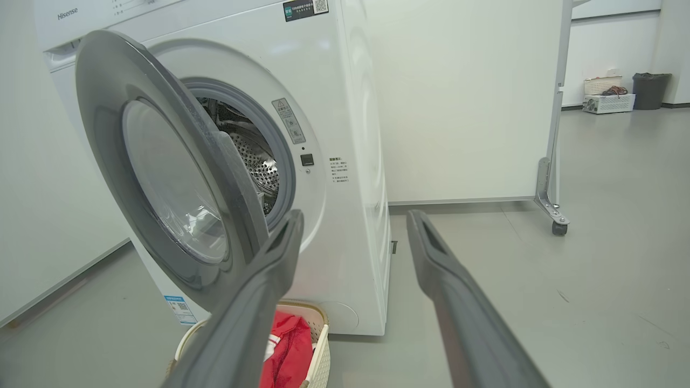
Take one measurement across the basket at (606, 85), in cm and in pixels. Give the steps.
True size ≈ 36.1 cm
Edge pixels: (584, 87), (621, 84)
Apparent size = √((621 - 584)² + (87 - 84)²) = 37 px
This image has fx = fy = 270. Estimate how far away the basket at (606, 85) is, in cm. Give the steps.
Distance = focal length × true size / apparent size = 270 × 36.1 / 37 = 263.4 cm
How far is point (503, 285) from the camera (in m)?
0.776
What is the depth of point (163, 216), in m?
0.568
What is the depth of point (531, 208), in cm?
114.2
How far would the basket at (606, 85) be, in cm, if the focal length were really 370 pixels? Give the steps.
Distance = focal length × true size / apparent size = 370 × 36.1 / 37 = 361.0 cm
